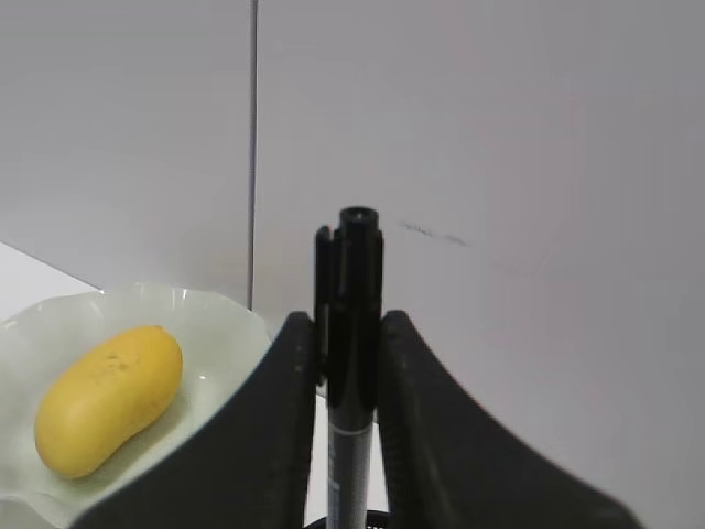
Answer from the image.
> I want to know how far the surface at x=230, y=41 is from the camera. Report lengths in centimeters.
35.6 cm
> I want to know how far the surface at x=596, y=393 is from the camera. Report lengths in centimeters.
31.0 cm
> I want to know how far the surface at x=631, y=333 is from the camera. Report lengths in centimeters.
28.9 cm
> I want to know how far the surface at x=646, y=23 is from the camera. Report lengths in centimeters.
24.1 cm
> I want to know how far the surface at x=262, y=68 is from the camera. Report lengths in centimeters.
35.0 cm
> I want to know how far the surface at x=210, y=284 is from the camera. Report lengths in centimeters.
44.8 cm
